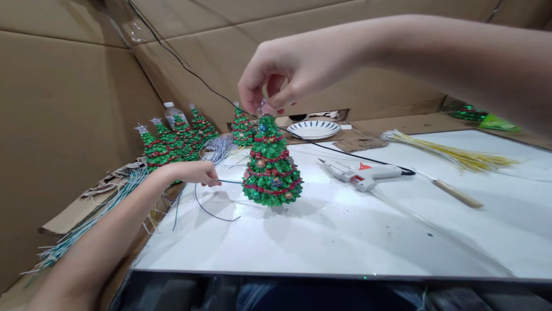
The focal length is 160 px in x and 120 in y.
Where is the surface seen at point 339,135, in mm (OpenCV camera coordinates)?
(213, -92, 582)

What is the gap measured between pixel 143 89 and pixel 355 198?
746 millimetres

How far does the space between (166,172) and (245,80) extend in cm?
21.0

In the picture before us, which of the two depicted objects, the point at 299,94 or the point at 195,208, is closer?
the point at 299,94

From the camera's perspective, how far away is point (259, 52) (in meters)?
0.12

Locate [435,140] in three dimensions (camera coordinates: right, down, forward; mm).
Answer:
(497, -66, 582)

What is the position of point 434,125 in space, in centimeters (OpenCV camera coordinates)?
(48.9, -12.4, 57.1)

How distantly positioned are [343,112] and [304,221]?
57.4 cm

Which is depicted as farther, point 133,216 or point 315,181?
point 315,181

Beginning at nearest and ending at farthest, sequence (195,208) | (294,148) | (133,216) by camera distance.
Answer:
1. (133,216)
2. (195,208)
3. (294,148)

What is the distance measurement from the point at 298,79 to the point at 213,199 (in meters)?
0.34

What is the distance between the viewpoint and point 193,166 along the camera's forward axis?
265 millimetres

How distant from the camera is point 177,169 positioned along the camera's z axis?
240 millimetres

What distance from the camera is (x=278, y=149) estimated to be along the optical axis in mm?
210

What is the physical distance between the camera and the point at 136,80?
1.527ft

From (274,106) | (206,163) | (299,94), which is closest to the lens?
(299,94)

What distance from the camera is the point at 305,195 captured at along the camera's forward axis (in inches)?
13.51

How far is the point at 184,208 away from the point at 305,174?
11.33 inches

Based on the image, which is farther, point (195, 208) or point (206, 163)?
point (195, 208)

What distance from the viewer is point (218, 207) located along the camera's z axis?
326 mm

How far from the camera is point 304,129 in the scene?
0.64m

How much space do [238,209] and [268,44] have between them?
1.084 feet

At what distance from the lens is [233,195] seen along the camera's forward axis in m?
0.35
